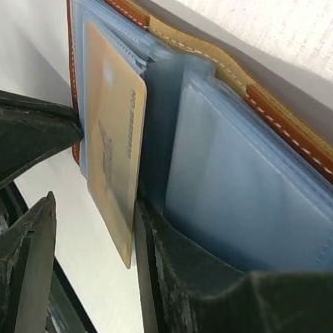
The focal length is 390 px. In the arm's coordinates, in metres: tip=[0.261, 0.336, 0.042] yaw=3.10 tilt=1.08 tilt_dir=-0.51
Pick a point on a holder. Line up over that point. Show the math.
Holder: pixel (308, 146)
Where the gripper would land: (114, 197)
Error right in the picture ~ 0.066 m
Error up in the picture ~ 0.047 m
Picture right, in the arm's axes = (cos(yaw), sin(yaw)) = (cos(3.10), sin(3.10)) = (-0.999, 0.042)
Picture up, in the arm's axes = (-sin(yaw), cos(yaw)) = (-0.042, -0.999)
Move = error right * picture right + error up * picture up = 0.066 * (-0.999, 0.042) + 0.047 * (-0.042, -0.999) = (-0.068, -0.044) m
Goal = tip + move = (0.261, 0.336) + (-0.068, -0.044) = (0.193, 0.292) m
Distance to move = sqrt((-0.068)**2 + (-0.044)**2) = 0.081 m
Lined up before the move (within 0.02 m)? 0.081 >= 0.02, so no
